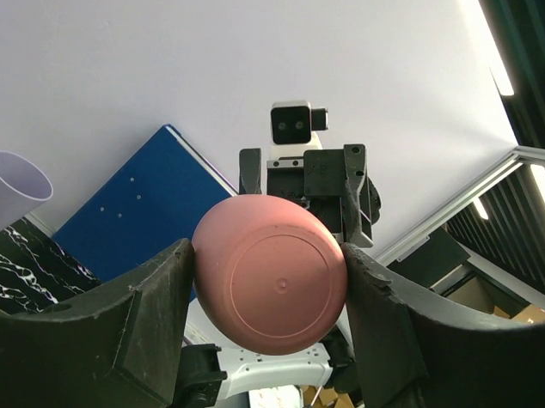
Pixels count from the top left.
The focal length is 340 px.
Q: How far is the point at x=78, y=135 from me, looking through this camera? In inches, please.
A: 26.0
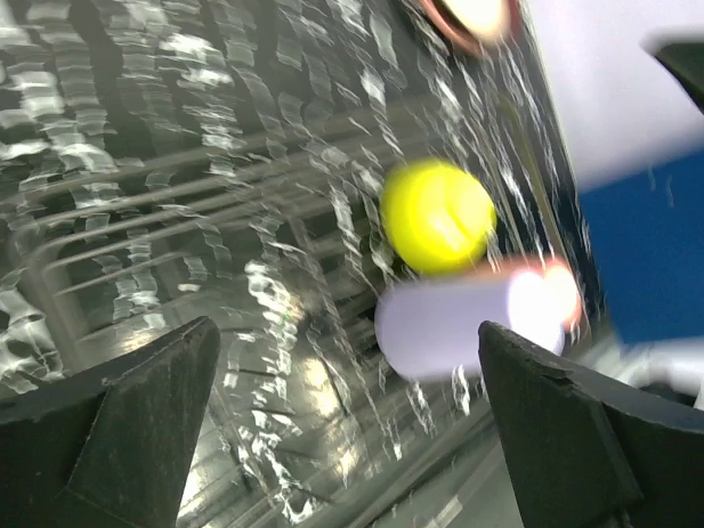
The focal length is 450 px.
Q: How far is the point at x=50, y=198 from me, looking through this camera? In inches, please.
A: 11.1
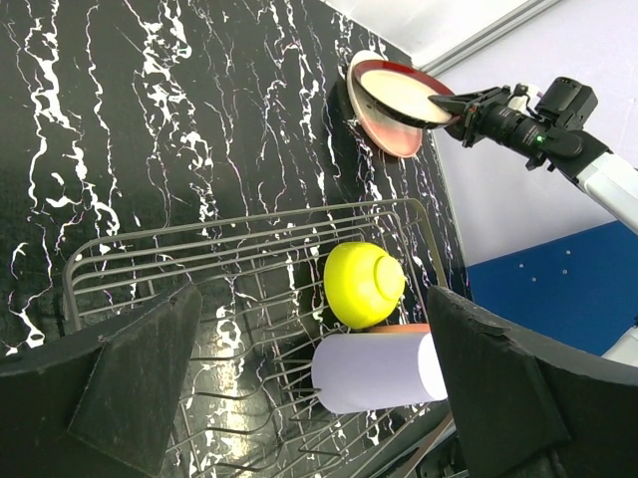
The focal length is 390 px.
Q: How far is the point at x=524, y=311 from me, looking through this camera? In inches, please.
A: 28.3
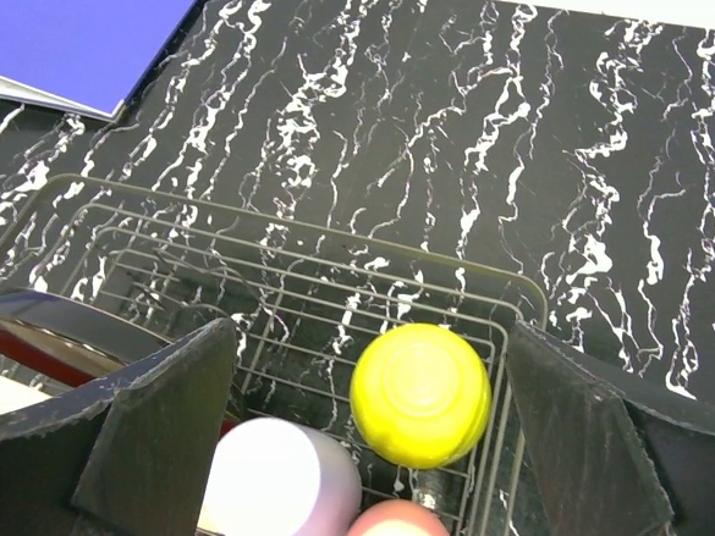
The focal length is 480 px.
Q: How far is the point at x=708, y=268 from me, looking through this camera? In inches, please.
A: 17.0
